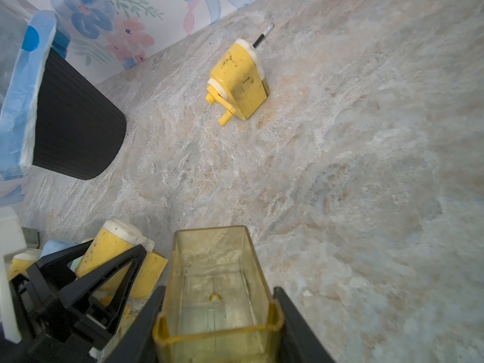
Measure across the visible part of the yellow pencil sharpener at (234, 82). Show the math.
Real span ≈ 8.8 cm
Edge pixels: (215, 66), (259, 105)
Span in pixels = √((259 − 215)² + (105 − 66)²) = 59 px
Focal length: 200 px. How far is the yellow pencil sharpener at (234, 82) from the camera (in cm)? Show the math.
Depth = focal length × real span / span in pixels = 200 × 8.8 / 59 = 29.8 cm
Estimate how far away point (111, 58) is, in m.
0.590
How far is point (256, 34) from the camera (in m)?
0.392
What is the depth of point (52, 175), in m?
0.564
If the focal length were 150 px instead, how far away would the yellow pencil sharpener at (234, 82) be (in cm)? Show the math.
Depth = focal length × real span / span in pixels = 150 × 8.8 / 59 = 22.4 cm
